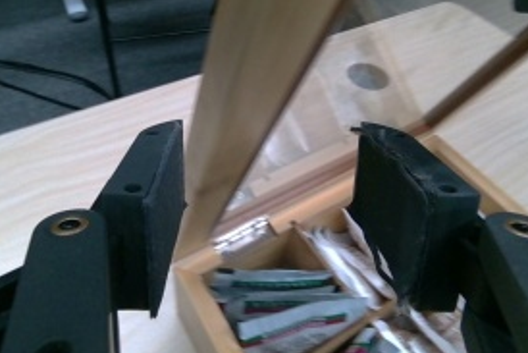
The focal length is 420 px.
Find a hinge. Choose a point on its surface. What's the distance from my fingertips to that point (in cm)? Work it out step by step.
Where the fingertips would meet: at (272, 162), depth: about 11.4 cm
Hinge: at (255, 230), depth: about 26.2 cm
Ahead = object depth - fingertip depth = 26.2 - 11.4 = 14.8 cm
Right of the fingertips: about 0.2 cm
Down from the fingertips: about 5.2 cm
Straight-line distance = sqrt(ahead^2 + right^2 + down^2) = sqrt(14.8^2 + 0.2^2 + 5.2^2) = 15.7 cm
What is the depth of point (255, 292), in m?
0.23
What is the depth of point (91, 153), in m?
0.39
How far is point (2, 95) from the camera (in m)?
1.30
